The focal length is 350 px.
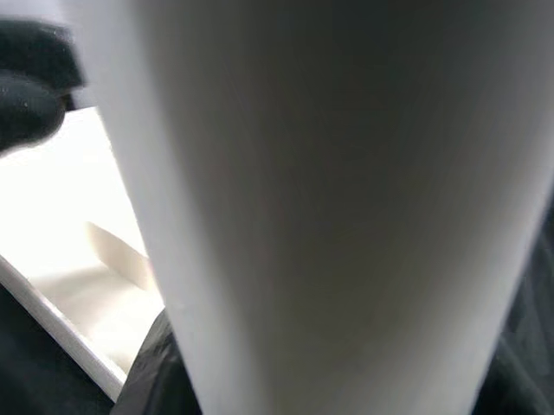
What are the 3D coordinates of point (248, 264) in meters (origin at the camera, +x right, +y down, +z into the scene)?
(-0.004, 0.010, 0.055)

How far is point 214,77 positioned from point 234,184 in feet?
0.048

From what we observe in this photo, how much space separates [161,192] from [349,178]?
0.101ft

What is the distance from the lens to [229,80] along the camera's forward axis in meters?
0.045

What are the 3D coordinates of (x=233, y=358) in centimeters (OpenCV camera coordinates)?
(-0.8, 2.8, 6.2)

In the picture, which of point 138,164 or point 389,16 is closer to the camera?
point 389,16

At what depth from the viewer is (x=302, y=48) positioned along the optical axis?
0.137 ft

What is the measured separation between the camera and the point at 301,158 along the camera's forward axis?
0.155 ft

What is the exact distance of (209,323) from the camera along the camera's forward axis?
0.062 metres

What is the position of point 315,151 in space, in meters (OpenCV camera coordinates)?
(0.005, -0.007, 0.047)

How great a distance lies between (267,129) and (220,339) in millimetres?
38

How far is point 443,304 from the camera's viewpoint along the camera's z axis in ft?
0.184

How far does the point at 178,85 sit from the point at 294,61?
16mm

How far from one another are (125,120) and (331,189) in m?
0.036

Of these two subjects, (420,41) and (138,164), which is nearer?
(420,41)

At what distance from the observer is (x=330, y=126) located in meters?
0.046

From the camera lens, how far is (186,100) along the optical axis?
0.048 metres

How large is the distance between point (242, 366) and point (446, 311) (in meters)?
0.036

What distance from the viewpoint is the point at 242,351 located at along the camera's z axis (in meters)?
0.061

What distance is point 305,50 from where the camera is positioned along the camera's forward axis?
0.137 ft
